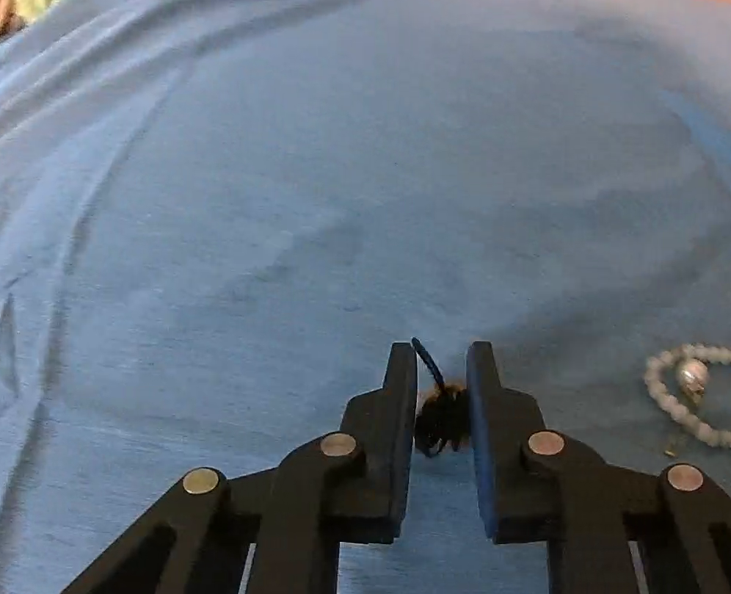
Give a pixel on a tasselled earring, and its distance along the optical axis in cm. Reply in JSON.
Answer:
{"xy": [437, 413], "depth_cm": 13.3}

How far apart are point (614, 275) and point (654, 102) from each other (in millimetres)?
149

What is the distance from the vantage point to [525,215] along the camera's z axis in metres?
0.183

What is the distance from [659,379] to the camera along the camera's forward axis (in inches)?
5.12

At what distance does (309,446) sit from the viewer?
0.272ft

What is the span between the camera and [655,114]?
8.34 inches

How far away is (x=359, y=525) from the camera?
71mm

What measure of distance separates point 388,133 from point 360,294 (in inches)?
3.97

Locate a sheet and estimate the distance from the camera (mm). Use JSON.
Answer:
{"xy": [298, 189], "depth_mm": 211}

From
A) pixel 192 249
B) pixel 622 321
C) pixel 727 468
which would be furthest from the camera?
pixel 192 249

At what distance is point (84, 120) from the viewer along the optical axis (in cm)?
28.1

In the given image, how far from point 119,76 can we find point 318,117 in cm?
20.9

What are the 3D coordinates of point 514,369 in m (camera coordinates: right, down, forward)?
(0.050, 0.026, 0.146)

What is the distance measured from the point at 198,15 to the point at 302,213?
1.011 feet

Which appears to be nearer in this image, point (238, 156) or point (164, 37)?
point (238, 156)

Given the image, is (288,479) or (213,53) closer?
(288,479)

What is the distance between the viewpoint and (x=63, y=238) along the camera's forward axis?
0.212 meters

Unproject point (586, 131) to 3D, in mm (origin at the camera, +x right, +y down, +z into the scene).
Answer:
(118, -89, 210)

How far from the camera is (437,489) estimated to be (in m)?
0.128
